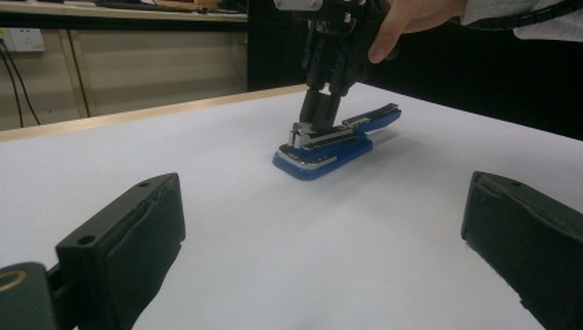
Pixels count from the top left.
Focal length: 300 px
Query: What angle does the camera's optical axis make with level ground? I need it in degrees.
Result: 28°
